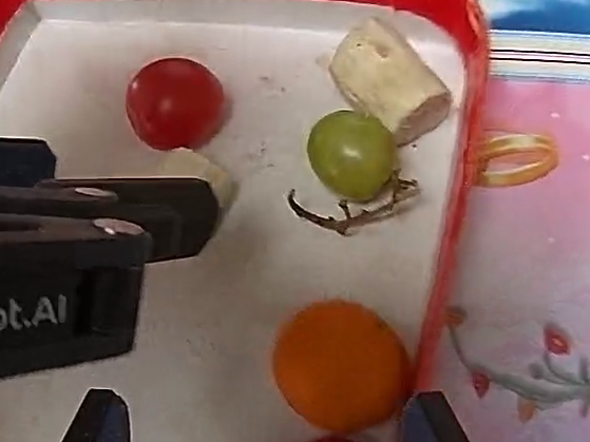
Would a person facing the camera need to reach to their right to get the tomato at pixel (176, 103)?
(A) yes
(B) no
A
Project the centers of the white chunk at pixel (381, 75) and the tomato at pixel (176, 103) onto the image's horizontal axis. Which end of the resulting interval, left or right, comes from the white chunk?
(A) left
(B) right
B
